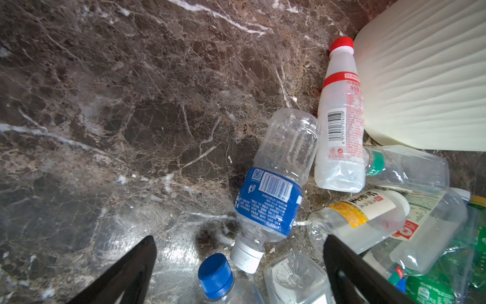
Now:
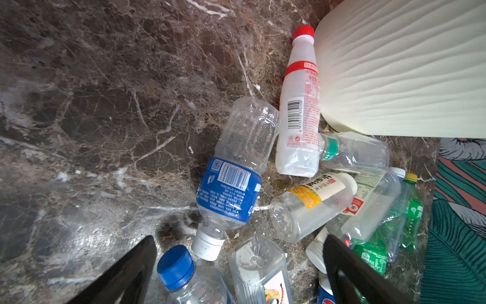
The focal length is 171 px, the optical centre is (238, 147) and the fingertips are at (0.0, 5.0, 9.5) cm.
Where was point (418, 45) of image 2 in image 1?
[482, 50]
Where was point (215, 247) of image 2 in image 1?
[255, 259]
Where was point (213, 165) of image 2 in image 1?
[254, 174]
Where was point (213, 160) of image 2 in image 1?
[253, 170]
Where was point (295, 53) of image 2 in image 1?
[334, 64]
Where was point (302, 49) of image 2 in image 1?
[341, 60]
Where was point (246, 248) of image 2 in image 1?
[284, 265]
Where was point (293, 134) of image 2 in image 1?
[335, 146]
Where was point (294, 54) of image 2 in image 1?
[332, 65]
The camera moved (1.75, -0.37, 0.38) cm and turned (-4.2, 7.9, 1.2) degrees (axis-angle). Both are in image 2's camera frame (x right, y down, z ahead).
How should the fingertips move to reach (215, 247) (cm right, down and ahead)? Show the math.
In image 1: (255, 259)
Lens distortion: small
With the camera's turn undone = (255, 259) rotated by (4.2, -7.9, -1.2) degrees = (233, 241)
Shift in x = 233 - 215 = 18 px
Pixels from centre = 233 - 238 = -5 px
Depth = (focal length × move right - pixels from centre × move ahead) / shift = (171 × 1.75 - (-5) × 0.38) / 18 = (299.25 - (-1.9)) / 18 = 301.15 / 18 = 16.7 cm
Right of the camera ≈ -2.3 cm
Down from the camera ≈ 9.2 cm
Offset = (right, down, depth) - fingertips = (-2.3, 9.2, 16.7) - (0.0, 5.0, 9.5) = (-2.3, 4.2, 7.2) cm
Between the fingers? no
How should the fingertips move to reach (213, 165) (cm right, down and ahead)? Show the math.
In image 1: (254, 174)
Lens distortion: small
With the camera's turn undone = (254, 174) rotated by (4.2, -7.9, -1.2) degrees = (231, 161)
Shift in x = 231 - 213 = 18 px
Pixels from centre = 231 - 238 = -7 px
Depth = (focal length × move right - pixels from centre × move ahead) / shift = (171 × 1.75 - (-7) × 0.38) / 18 = (299.25 - (-2.66)) / 18 = 301.91 / 18 = 16.8 cm
Right of the camera ≈ -2.4 cm
Down from the camera ≈ 1.6 cm
Offset = (right, down, depth) - fingertips = (-2.4, 1.6, 16.8) - (0.0, 5.0, 9.5) = (-2.4, -3.4, 7.3) cm
Between the fingers? no
